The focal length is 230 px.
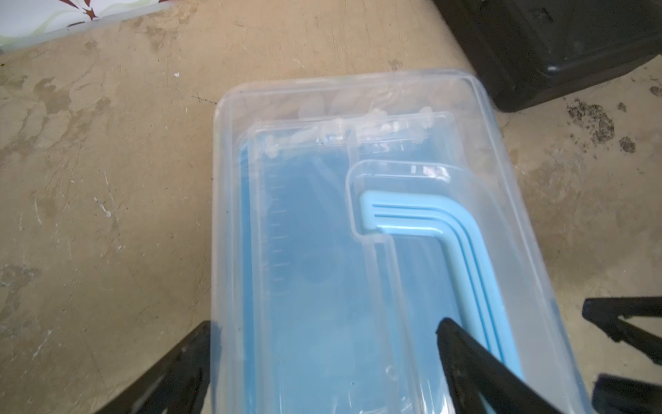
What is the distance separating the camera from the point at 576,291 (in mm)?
221

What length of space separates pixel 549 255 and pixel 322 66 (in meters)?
0.306

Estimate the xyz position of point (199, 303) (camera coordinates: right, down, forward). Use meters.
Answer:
(-0.114, 0.082, 0.203)

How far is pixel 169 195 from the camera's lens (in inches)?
8.91

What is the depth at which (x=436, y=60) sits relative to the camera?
11.22 inches

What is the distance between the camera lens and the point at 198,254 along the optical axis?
21.3cm

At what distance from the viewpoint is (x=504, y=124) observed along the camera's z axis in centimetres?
26.5

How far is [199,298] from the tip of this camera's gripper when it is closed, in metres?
0.160

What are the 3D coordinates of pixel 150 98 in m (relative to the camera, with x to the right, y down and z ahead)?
(-0.196, -0.108, 0.254)

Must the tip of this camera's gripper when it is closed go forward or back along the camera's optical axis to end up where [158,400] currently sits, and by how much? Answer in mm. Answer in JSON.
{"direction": "back", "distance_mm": 29}

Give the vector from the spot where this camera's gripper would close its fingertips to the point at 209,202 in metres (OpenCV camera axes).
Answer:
(-0.117, -0.052, 0.131)

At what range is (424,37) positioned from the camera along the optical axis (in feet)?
0.965

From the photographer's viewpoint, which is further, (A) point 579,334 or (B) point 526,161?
(B) point 526,161

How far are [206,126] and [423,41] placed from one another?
278mm

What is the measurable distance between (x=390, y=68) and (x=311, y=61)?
96 millimetres

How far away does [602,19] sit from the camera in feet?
0.733

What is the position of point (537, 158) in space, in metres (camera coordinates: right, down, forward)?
(0.230, -0.047, 0.256)

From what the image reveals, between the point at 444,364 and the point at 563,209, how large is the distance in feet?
0.838

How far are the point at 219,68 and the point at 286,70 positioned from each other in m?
0.076

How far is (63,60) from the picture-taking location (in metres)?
0.262

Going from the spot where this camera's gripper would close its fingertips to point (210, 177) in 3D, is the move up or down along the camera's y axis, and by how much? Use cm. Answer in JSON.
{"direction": "up", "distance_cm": 7.6}

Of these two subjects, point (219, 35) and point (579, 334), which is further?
point (219, 35)

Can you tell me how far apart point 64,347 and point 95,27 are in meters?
0.326

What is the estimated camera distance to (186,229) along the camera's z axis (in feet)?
0.718
